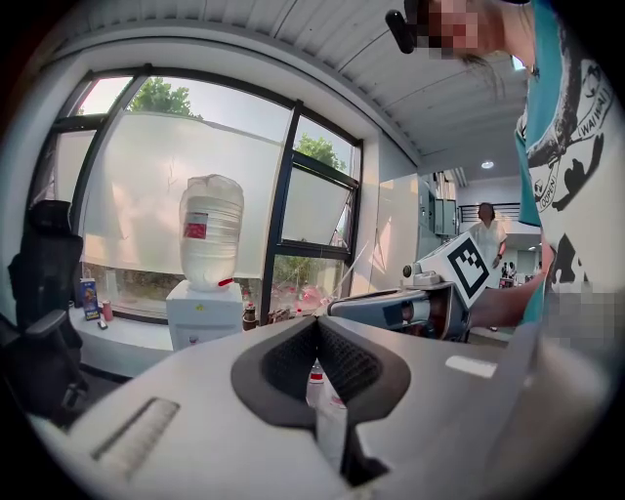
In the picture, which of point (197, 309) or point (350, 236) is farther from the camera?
point (350, 236)

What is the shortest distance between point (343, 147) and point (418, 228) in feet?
4.318

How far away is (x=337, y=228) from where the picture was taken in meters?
1.562

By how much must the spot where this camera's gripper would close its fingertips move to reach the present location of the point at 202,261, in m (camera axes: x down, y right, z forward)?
(-0.002, -0.420, 0.357)

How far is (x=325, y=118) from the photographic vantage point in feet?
4.435

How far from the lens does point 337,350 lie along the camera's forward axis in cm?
7.7

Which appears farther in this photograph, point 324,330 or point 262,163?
point 262,163

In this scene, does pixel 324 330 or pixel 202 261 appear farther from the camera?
pixel 202 261

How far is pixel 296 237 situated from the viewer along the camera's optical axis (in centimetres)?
130.5

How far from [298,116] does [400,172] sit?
142.6cm

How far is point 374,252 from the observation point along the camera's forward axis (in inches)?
53.93

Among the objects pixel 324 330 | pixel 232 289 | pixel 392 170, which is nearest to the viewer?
pixel 324 330

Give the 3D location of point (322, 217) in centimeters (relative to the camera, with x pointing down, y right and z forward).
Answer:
(-30.2, 8.4, 144.9)

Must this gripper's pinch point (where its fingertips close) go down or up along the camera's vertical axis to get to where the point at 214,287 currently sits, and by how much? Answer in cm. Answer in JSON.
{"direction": "down", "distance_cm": 10.8}

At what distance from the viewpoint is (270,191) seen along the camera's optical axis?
116.0 cm

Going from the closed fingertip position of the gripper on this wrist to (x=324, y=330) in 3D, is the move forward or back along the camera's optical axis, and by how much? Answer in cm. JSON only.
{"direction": "back", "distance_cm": 2.0}

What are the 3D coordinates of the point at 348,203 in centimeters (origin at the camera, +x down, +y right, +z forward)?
(-50.5, 38.9, 163.0)

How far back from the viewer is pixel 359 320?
0.452 feet

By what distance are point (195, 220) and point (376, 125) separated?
2.026 metres

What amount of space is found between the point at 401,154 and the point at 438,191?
1.943 m

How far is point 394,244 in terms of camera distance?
3.959ft

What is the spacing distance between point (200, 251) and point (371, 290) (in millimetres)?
1371

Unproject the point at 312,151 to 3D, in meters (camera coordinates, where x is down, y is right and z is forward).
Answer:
(-1.004, -0.014, 1.385)

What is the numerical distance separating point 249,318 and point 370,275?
1119mm

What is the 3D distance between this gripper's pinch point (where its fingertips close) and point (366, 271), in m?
1.422

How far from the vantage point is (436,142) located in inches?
59.95

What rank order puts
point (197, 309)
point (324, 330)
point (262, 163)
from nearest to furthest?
point (324, 330) < point (197, 309) < point (262, 163)
